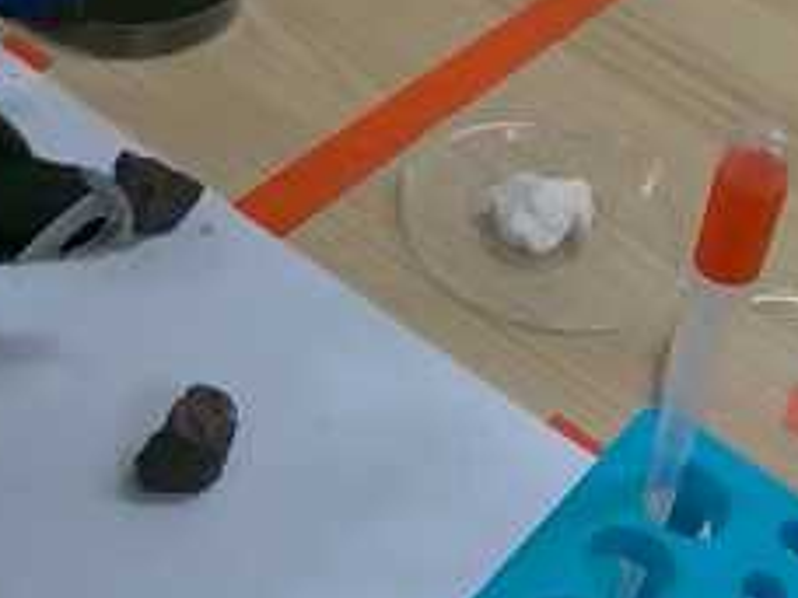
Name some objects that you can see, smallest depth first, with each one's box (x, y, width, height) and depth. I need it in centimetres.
1. dark brown rock: [133, 385, 105, 112]; 32.8 cm
2. dark brown rock: [112, 150, 91, 88]; 38.6 cm
3. white cotton ball: [480, 171, 115, 84]; 41.3 cm
4. clear petri dish: [399, 122, 283, 210]; 42.3 cm

